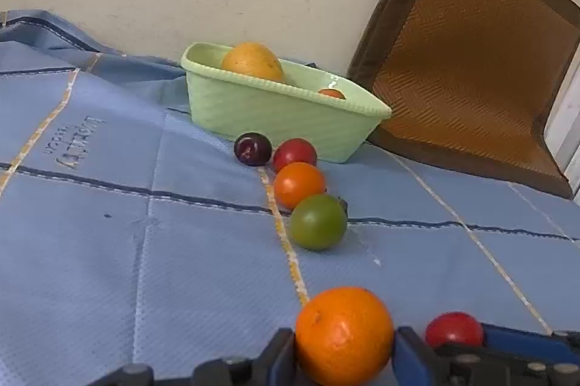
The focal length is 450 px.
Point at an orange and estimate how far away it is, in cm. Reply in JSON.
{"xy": [344, 330], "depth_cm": 14.5}
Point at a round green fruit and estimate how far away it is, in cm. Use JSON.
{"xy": [317, 223], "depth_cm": 23.2}
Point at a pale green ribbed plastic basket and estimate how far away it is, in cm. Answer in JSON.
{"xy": [230, 103], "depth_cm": 31.1}
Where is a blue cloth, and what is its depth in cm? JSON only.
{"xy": [126, 240], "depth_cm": 19.3}
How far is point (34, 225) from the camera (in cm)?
17.3
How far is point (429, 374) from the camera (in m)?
0.113
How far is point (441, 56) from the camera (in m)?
0.545
